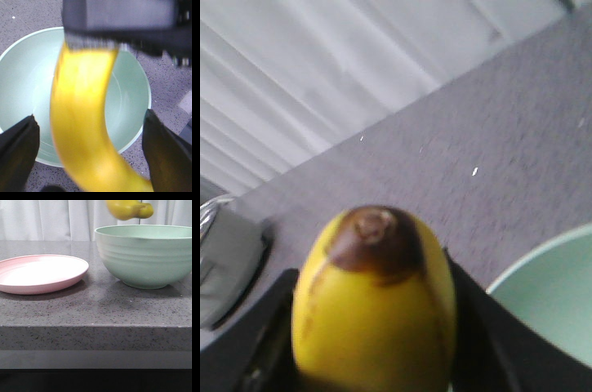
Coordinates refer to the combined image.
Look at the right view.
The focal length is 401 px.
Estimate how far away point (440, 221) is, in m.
0.490
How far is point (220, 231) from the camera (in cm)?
81.2
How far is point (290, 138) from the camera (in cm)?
101.1
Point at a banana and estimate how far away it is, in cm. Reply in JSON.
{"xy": [375, 303], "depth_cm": 7.2}
